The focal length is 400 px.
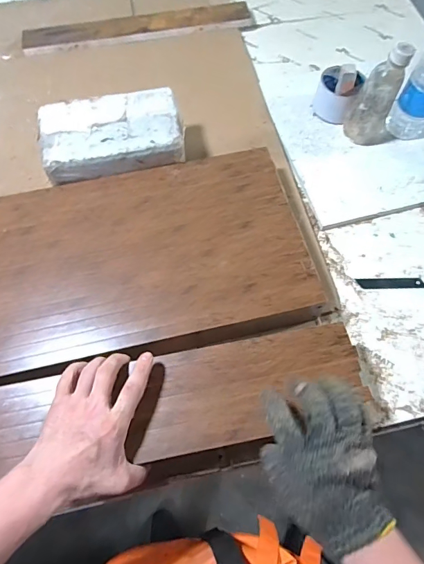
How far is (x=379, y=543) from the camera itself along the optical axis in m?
0.353

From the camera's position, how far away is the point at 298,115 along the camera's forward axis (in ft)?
2.335

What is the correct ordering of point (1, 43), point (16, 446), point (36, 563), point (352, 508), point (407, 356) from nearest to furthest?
1. point (352, 508)
2. point (16, 446)
3. point (407, 356)
4. point (1, 43)
5. point (36, 563)

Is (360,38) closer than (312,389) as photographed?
No

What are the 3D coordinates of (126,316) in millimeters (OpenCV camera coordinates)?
(-105, 43, 494)

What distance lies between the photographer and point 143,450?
42.6cm

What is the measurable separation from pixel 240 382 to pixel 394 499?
3.397 ft

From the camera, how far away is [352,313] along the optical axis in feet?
1.859

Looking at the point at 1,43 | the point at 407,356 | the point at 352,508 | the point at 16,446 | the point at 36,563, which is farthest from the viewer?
the point at 36,563

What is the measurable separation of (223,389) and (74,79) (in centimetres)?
64.6

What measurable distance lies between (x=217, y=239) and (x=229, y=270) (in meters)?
0.050

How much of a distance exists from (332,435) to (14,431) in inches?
13.08

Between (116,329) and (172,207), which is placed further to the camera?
(172,207)

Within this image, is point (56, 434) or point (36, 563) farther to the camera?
point (36, 563)

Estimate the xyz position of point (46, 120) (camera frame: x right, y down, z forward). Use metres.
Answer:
(-0.240, -0.234, 0.580)

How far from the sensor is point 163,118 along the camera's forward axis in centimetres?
58.3

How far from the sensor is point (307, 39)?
2.678ft

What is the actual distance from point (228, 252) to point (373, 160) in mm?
326

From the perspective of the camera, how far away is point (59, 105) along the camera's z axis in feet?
1.941

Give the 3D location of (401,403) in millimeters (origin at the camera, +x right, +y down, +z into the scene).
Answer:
(240, 154, 511)

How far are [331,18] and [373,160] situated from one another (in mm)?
381

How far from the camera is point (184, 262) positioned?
526 millimetres

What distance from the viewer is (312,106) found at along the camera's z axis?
28.40 inches
